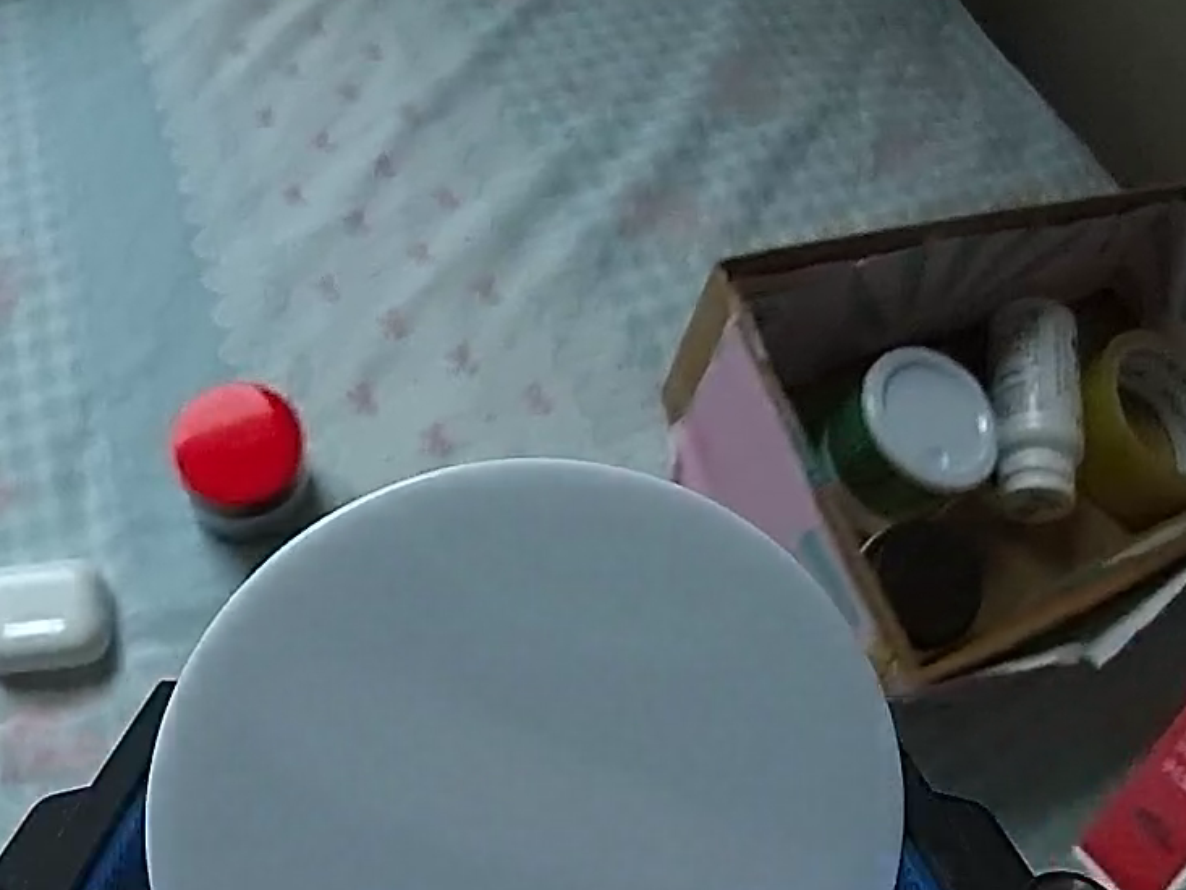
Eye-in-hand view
grip width for the red-capped jar near (240, 444) ... 51 millimetres
the cardboard box near (788, 327) depth (from camera) ... 416 millimetres
